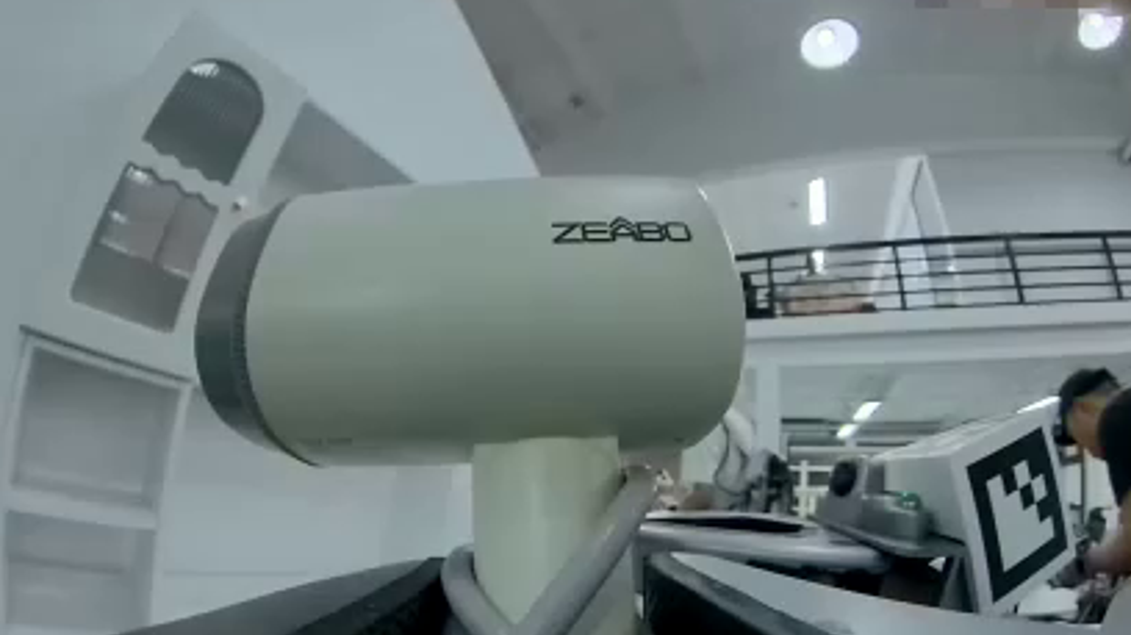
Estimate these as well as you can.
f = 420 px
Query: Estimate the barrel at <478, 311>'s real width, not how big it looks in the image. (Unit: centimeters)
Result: 5.5 cm
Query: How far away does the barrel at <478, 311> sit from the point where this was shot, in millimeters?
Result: 76 mm
